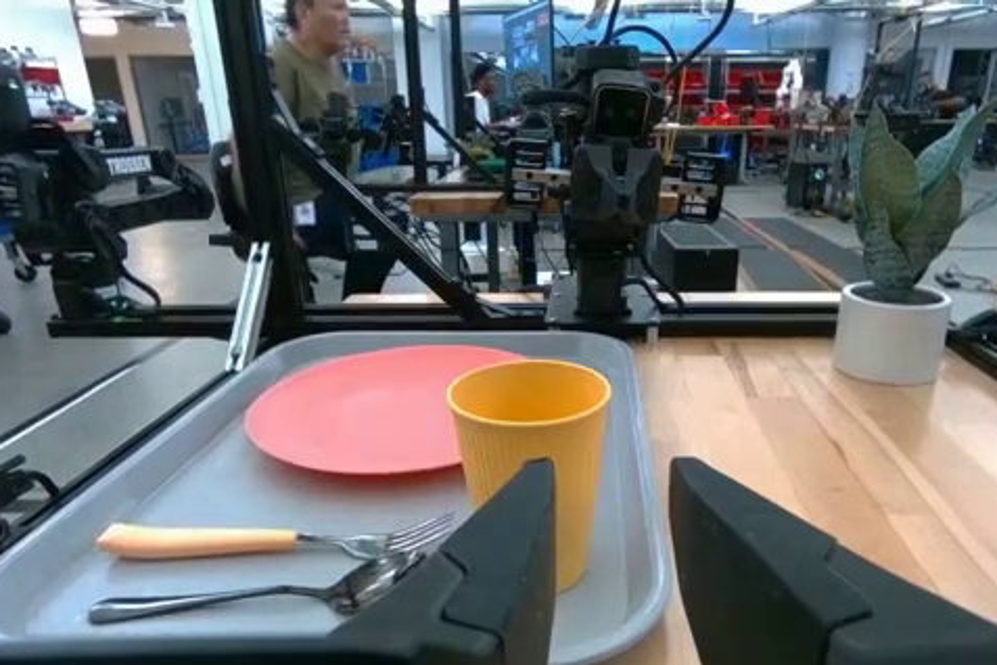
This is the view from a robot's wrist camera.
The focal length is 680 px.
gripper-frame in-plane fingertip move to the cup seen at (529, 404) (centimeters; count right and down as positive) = [-3, 9]
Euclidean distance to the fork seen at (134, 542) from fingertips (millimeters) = 376
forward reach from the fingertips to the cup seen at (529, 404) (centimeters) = 25
